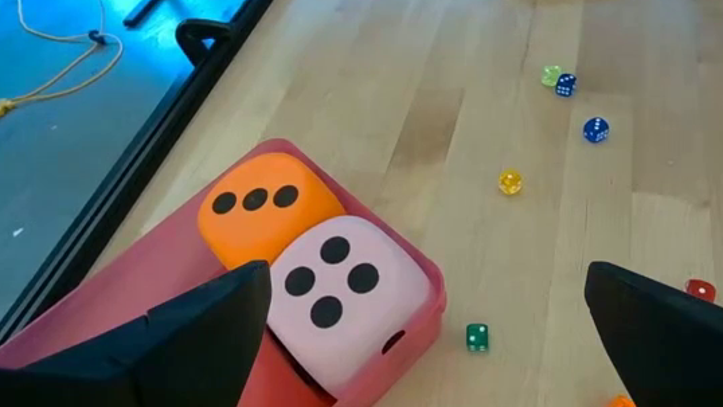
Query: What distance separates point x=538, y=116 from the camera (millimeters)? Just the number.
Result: 398
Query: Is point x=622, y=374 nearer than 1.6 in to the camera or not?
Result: No.
